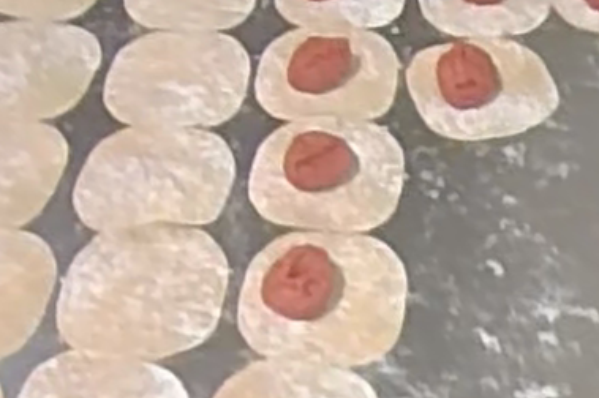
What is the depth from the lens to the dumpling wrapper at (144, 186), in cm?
67.2
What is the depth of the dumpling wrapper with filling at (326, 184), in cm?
67.0
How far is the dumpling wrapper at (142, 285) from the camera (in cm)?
61.9
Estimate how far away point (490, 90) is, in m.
0.717
